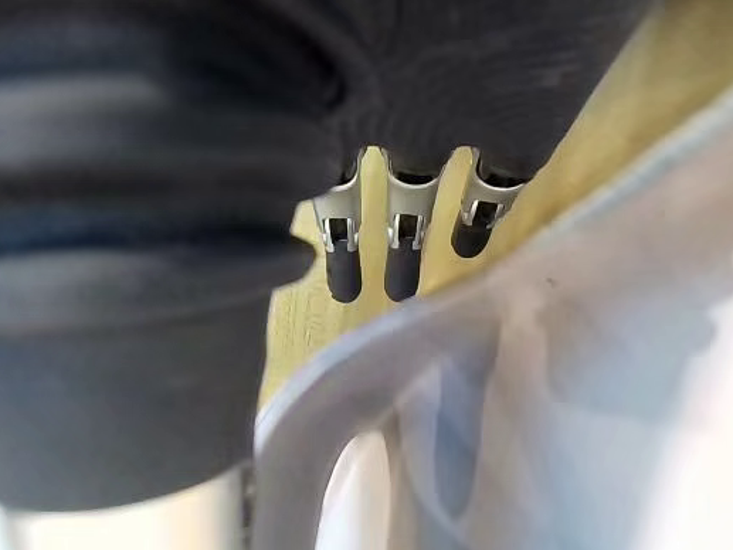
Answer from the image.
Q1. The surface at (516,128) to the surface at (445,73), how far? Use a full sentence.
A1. The straight-line distance between the surface at (516,128) and the surface at (445,73) is 2.3 cm.

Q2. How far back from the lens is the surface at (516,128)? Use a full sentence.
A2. Measured from the camera, the surface at (516,128) is 8.0 cm away.

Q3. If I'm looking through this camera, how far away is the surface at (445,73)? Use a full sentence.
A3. The estimated depth of the surface at (445,73) from the camera is 6.4 cm.

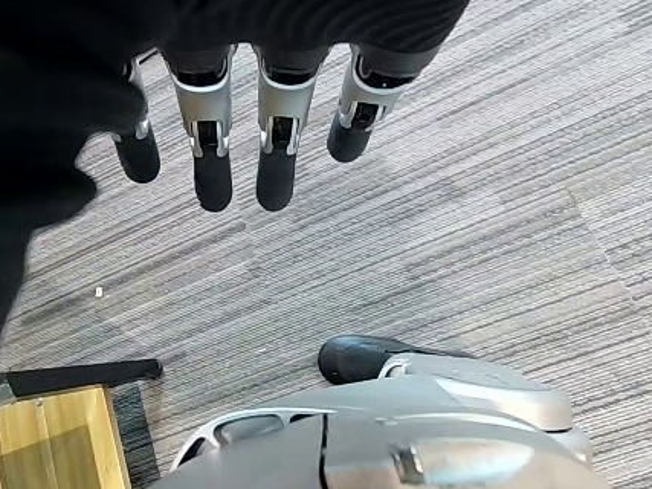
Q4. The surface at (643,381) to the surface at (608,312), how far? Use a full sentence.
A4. The straight-line distance between the surface at (643,381) and the surface at (608,312) is 6.9 cm.

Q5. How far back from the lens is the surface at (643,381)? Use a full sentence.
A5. Measured from the camera, the surface at (643,381) is 50.7 cm away.

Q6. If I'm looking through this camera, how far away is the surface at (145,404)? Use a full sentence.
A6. The estimated depth of the surface at (145,404) from the camera is 60.1 cm.

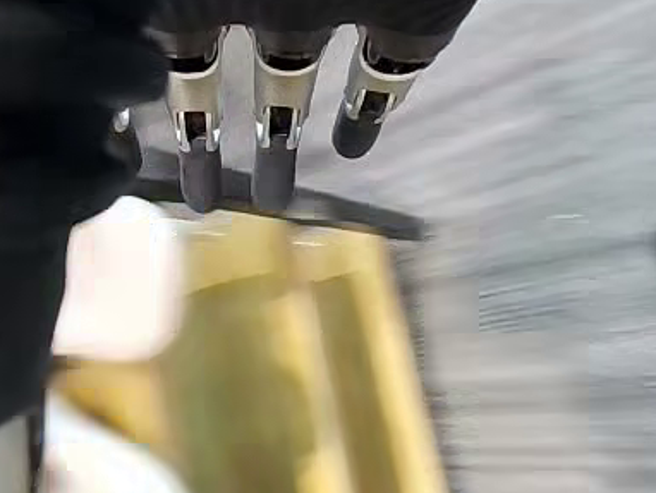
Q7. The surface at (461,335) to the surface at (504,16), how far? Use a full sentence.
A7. The straight-line distance between the surface at (461,335) and the surface at (504,16) is 36.2 cm.

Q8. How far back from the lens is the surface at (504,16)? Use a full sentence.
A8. Measured from the camera, the surface at (504,16) is 60.3 cm away.

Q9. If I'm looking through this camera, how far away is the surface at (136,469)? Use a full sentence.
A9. The estimated depth of the surface at (136,469) from the camera is 25.9 cm.

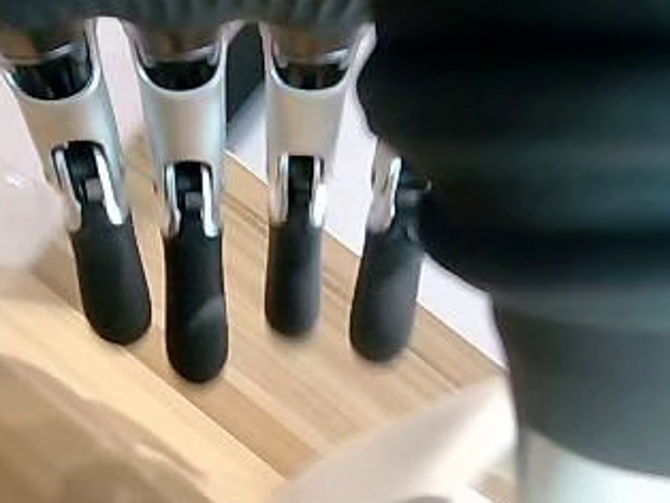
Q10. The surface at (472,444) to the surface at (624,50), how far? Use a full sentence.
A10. The straight-line distance between the surface at (472,444) and the surface at (624,50) is 8.4 cm.

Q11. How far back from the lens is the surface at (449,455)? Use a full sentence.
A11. Measured from the camera, the surface at (449,455) is 11.4 cm away.

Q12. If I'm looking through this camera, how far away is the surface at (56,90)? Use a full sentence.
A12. The estimated depth of the surface at (56,90) from the camera is 9.1 cm.

